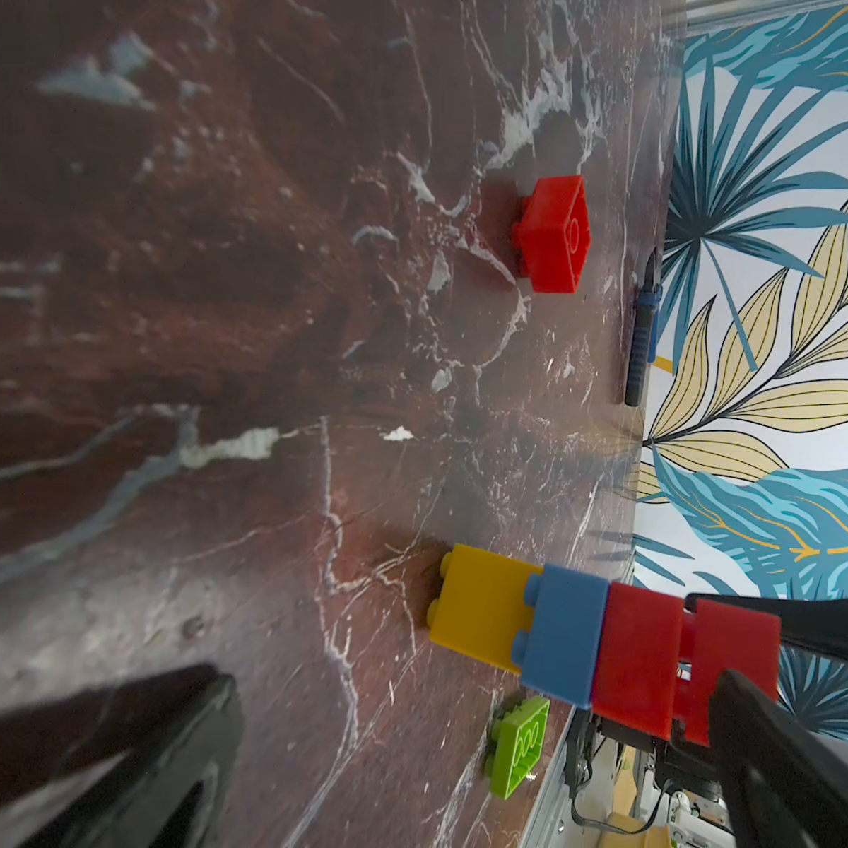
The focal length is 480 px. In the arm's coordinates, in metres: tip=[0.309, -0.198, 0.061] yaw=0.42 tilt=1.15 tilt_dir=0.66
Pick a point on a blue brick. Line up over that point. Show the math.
Blue brick: pixel (555, 655)
Going straight down, the gripper lands at: (302, 626)
Offset right in the image ≈ 0.039 m
Offset up in the image ≈ -0.018 m
Image right, in the arm's axes = (cos(yaw), sin(yaw)) = (cos(0.42), sin(0.42)) = (0.913, 0.408)
Image up, in the arm's axes = (-sin(yaw), cos(yaw)) = (-0.408, 0.913)
Move = offset right · image right + offset up · image up = 0.039 · (0.913, 0.408) + (-0.018) · (-0.408, 0.913) = (0.043, -0.001) m
Goal = tip + move = (0.309, -0.198) + (0.043, -0.001) = (0.352, -0.199) m
Length of the move = √(0.043² + (-0.001)²) = 0.043 m
Already lined up (within 0.02 m)? 0.043 ≥ 0.02, so no
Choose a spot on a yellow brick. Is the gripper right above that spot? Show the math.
Yellow brick: pixel (479, 613)
Going straight down, the gripper lands at: (302, 626)
Offset right in the image ≈ 0.052 m
Offset up in the image ≈ -0.023 m (as if seen from straight overhead; perspective puts the point's pixel above the landing spot)
Image right, in the arm's axes = (cos(yaw), sin(yaw)) = (cos(0.42), sin(0.42)) = (0.913, 0.408)
Image up, in the arm's axes = (-sin(yaw), cos(yaw)) = (-0.408, 0.913)
Move = offset right · image right + offset up · image up = 0.052 · (0.913, 0.408) + (-0.023) · (-0.408, 0.913) = (0.057, 0.000) m
Goal = tip + move = (0.309, -0.198) + (0.057, 0.000) = (0.366, -0.198) m
Length of the move = √(0.057² + 0.000²) = 0.057 m
Lined up (within 0.02 m)? 0.057 ≥ 0.02, so no
